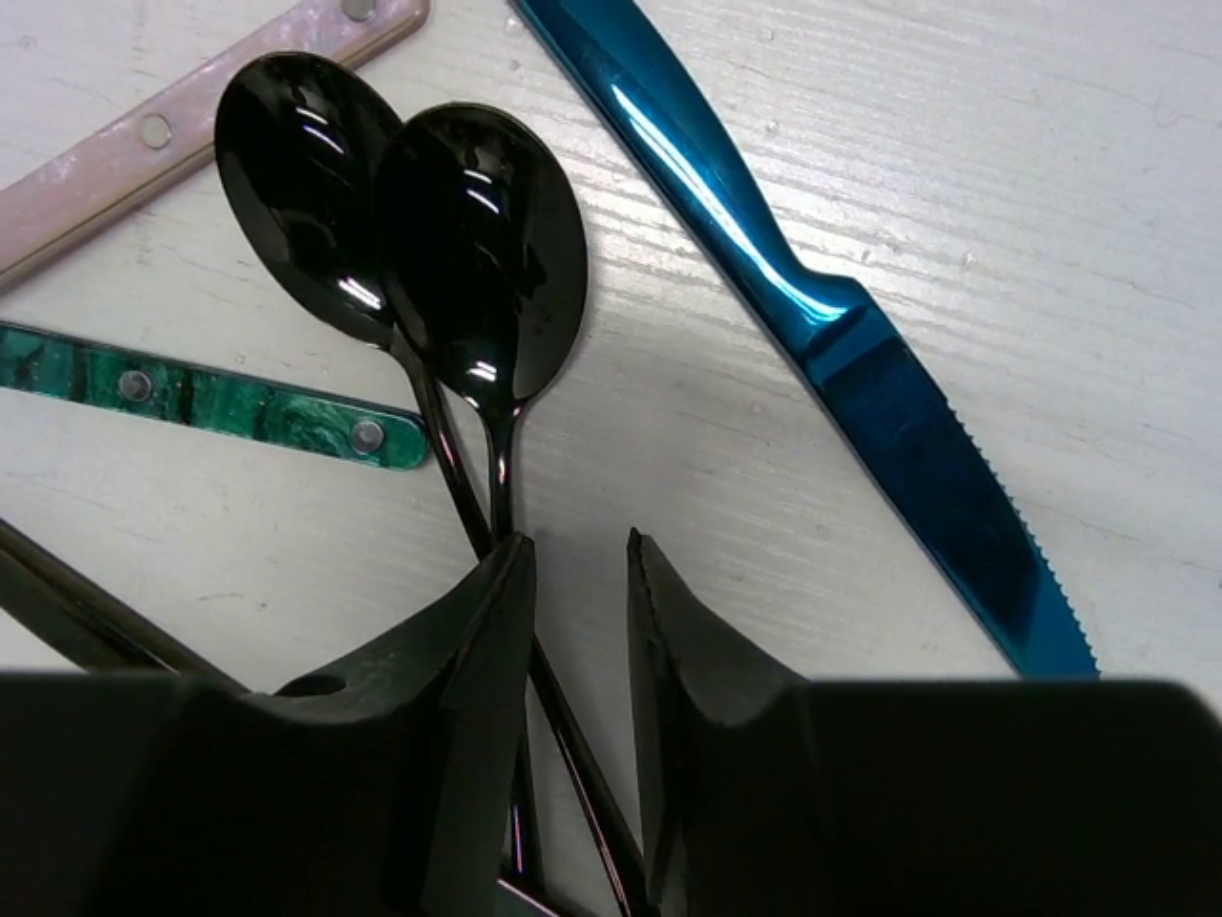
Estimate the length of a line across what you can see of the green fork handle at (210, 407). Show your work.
Physical span ≈ 1.2 cm
Edges: (206, 429), (219, 371)
Apparent span = sqrt((219 - 206)^2 + (429 - 371)^2) = 59 px
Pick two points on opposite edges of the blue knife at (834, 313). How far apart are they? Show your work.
Physical span ≈ 1.9 cm
Edges: (783, 353), (866, 290)
Apparent span = sqrt((866 - 783)^2 + (353 - 290)^2) = 104 px
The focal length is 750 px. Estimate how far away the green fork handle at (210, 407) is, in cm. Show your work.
Depth = focal length * physical span / apparent span = 750 * 1.2 / 59 = 15.3 cm
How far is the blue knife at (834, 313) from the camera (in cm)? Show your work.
Depth = focal length * physical span / apparent span = 750 * 1.9 / 104 = 13.7 cm
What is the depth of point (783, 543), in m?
0.155
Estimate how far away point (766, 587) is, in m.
0.157
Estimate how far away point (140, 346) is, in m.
0.156
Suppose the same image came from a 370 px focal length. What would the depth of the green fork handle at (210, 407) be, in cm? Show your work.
Depth = focal length * physical span / apparent span = 370 * 1.2 / 59 = 7.5 cm
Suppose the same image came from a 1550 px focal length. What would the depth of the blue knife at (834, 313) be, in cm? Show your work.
Depth = focal length * physical span / apparent span = 1550 * 1.9 / 104 = 28.3 cm
